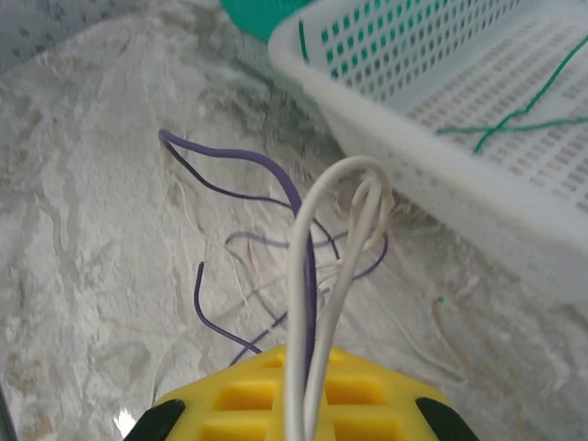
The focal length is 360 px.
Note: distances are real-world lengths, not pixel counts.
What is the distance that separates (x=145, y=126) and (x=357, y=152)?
23.7 cm

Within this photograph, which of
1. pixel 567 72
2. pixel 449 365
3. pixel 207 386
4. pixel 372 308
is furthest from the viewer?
pixel 567 72

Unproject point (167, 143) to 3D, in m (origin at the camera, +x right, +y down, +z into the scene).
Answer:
(-0.123, -0.074, 0.352)

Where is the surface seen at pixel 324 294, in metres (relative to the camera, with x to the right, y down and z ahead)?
(0.020, 0.048, 0.237)

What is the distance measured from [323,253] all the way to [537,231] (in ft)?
0.47

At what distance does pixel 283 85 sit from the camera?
377 mm

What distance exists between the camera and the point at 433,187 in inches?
7.96

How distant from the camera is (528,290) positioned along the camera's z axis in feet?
0.71

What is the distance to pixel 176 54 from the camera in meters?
0.45

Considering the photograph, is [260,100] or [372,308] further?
[260,100]

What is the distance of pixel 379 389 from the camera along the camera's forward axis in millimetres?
68

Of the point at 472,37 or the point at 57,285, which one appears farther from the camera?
the point at 472,37

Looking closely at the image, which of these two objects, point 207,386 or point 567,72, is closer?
point 207,386

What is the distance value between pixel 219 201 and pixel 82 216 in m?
0.13

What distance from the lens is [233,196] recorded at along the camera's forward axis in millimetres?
301

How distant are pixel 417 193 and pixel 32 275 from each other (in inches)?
11.93

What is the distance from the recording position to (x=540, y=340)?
7.86 inches

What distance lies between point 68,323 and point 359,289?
20.9 centimetres

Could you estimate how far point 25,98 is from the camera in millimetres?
458

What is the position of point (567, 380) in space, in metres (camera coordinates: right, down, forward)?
(0.142, 0.084, 0.187)

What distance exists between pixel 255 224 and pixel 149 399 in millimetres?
136

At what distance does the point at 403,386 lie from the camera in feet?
0.22

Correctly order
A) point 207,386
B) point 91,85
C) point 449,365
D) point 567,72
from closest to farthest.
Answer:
point 207,386
point 449,365
point 567,72
point 91,85
